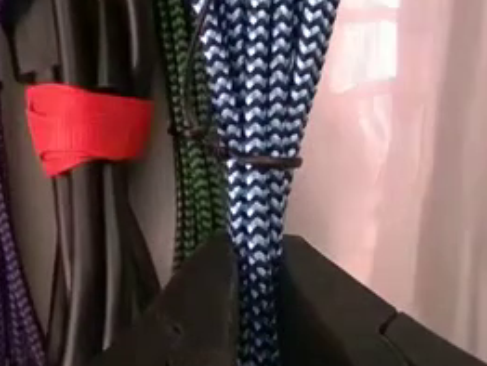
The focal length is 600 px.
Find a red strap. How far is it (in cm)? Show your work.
Pixel: (88, 125)
Edges: (30, 130), (149, 130)
Size in pixels = 149 - 30 = 119 px
True size ~ 2.6 cm
Depth = focal length * true size / size in pixels = 600 * 2.6 / 119 = 13.1 cm
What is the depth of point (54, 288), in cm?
13.6
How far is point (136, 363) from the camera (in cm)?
6.2
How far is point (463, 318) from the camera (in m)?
0.142
